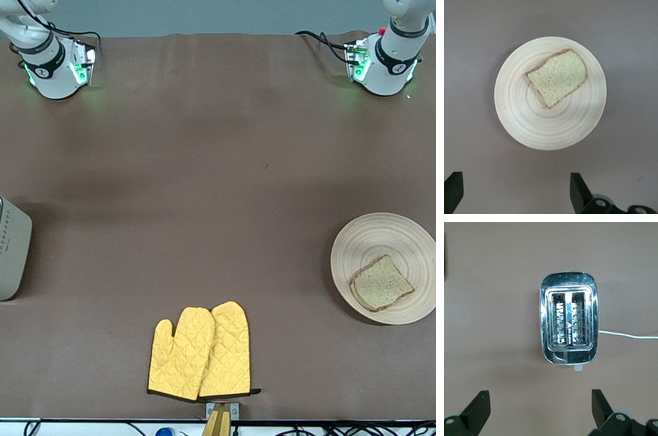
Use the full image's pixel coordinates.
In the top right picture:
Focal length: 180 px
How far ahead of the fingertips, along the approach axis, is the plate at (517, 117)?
13.8 inches

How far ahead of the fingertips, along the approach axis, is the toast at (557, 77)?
13.3 inches

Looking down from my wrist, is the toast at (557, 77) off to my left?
no

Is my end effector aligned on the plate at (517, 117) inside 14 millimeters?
no

